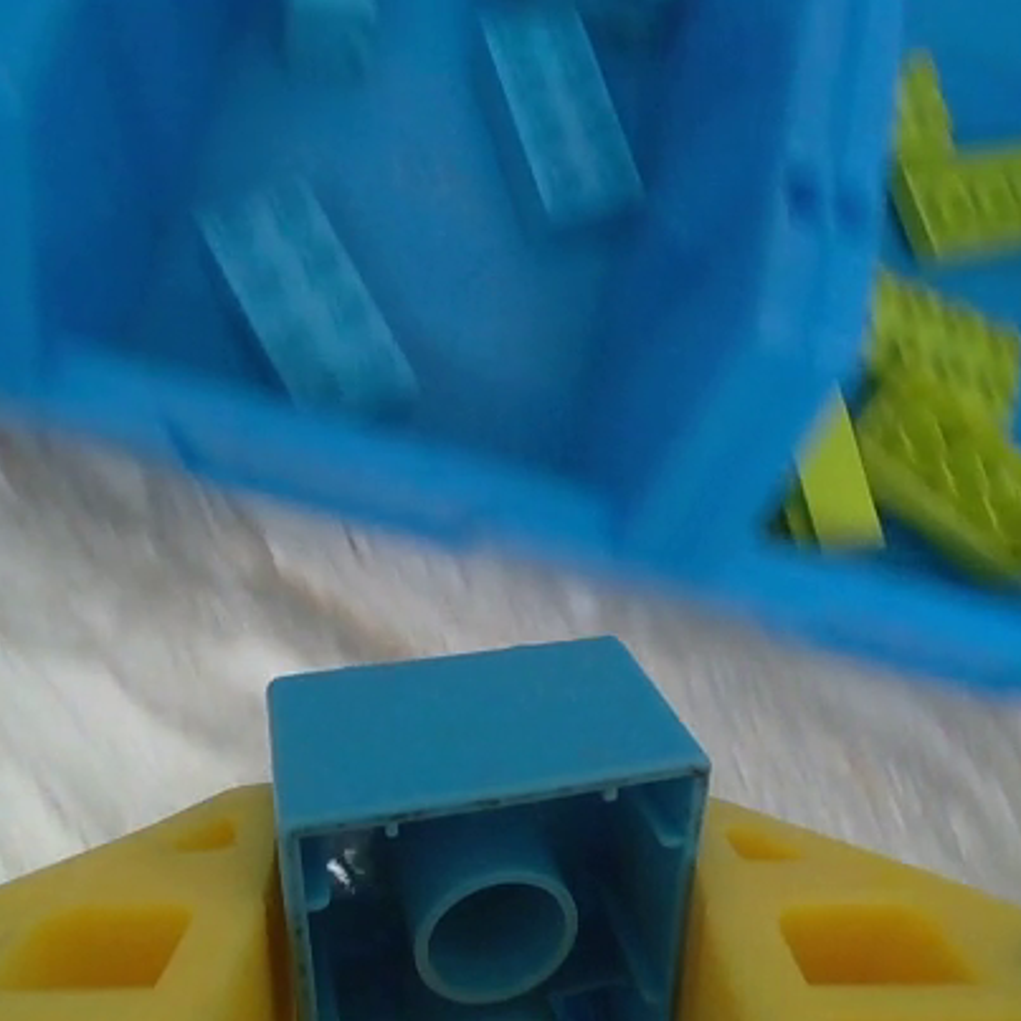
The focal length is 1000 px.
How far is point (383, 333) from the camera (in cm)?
26.0
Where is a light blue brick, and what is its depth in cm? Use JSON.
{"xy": [566, 150], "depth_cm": 28.5}
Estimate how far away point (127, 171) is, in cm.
22.6
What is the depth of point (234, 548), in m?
0.26
